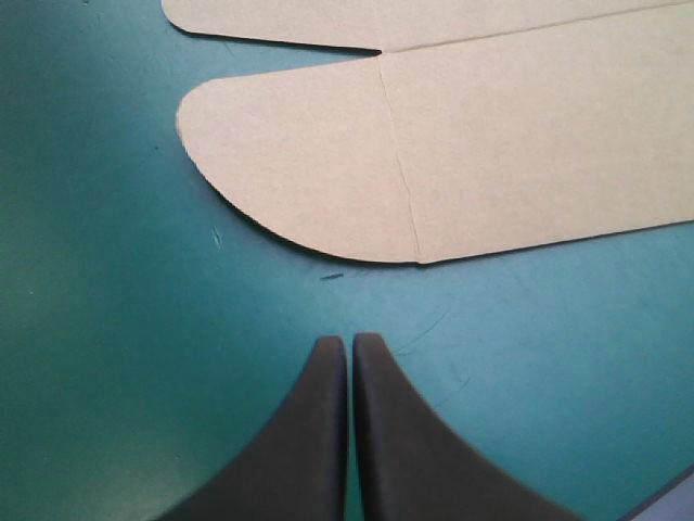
Tell me how far into the scene the bare teal-green table cover located at (110, 327) sits, measured from the camera. -> Roughly 21.9 cm
Can you see whether pixel (410, 307) or the narrow cut located at (291, 55) is farther from the camera? -> The narrow cut located at (291, 55)
Need depth of the flat brown cardboard box located at (521, 130) from the camera. -> Roughly 23.6 cm
Can you measure the flat brown cardboard box located at (521, 130) to the bare teal-green table cover located at (110, 327)? -> Roughly 19.2 cm
camera to pixel (502, 79) distance pls -> Roughly 24.3 cm
